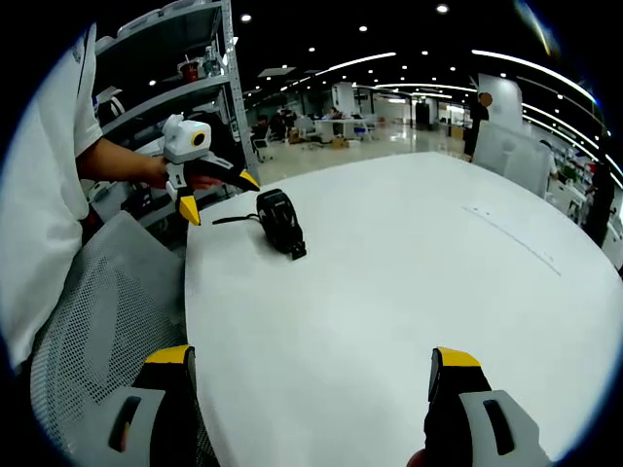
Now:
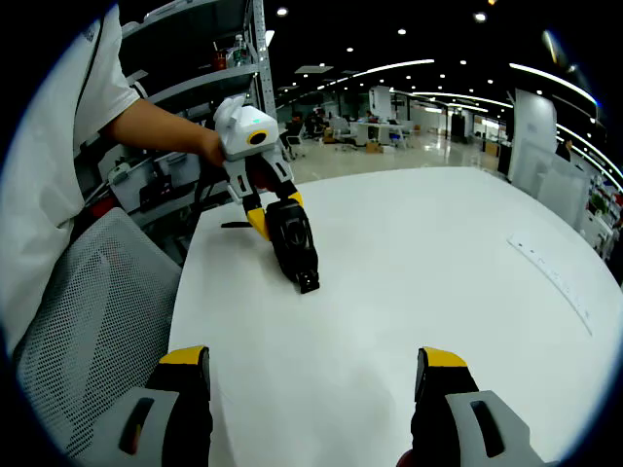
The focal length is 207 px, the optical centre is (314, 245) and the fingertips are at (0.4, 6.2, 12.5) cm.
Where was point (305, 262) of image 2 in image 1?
[292, 237]
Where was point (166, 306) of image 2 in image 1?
[178, 299]
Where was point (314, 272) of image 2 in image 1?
[301, 243]
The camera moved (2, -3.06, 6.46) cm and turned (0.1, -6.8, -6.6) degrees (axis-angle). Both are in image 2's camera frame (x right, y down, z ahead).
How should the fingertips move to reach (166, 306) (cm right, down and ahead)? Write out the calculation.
Match in image 1: (178, 299)
Lens distortion: too large to triangulate
Depth by eye ≈ 24.9 cm
Right of the camera ≈ -22.7 cm
Down from the camera ≈ 9.4 cm
Offset = (right, down, depth) − fingertips = (-22.7, 9.4, 24.9) − (0.4, 6.2, 12.5) = (-23.1, 3.2, 12.4) cm
Between the fingers? no
